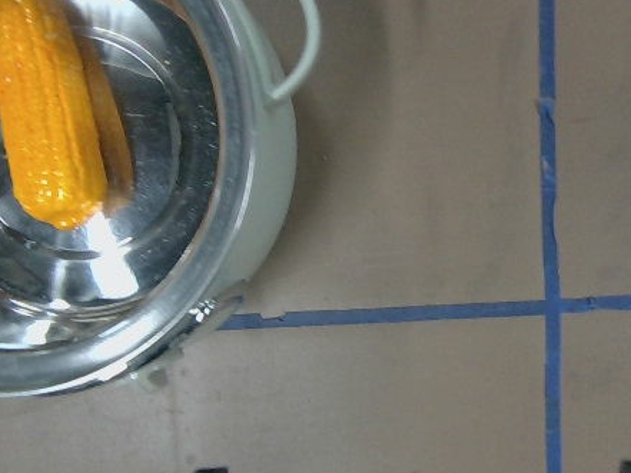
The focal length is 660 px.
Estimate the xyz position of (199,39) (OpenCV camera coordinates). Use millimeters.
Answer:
(-50, -85, 291)

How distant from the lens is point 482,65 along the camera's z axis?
0.407 m

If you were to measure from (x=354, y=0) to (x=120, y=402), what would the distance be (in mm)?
301

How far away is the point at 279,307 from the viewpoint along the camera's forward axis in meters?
0.434

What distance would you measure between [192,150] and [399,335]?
17.4cm

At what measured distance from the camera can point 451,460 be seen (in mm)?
431

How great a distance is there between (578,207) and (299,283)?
7.30 inches

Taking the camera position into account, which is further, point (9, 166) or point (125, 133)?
point (125, 133)

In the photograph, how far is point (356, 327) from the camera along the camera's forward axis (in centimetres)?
43.0

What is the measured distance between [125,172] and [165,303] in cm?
12.5

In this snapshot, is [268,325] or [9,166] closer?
[9,166]

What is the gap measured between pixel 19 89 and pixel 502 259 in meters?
0.294

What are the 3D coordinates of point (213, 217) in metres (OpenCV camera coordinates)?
(-0.044, -0.008, 0.292)

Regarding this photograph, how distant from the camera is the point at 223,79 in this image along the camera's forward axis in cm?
28.7

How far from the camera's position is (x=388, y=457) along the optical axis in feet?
1.428

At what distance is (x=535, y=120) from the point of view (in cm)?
40.6

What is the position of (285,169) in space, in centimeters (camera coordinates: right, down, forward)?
(-1.5, -3.5, 34.8)

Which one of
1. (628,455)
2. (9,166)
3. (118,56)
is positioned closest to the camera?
(9,166)

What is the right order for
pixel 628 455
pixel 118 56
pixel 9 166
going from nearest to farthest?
pixel 9 166
pixel 118 56
pixel 628 455

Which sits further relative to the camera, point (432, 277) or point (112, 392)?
point (112, 392)

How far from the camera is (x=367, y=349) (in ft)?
1.412

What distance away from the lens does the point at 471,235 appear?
417mm

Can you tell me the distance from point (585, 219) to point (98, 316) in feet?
0.971
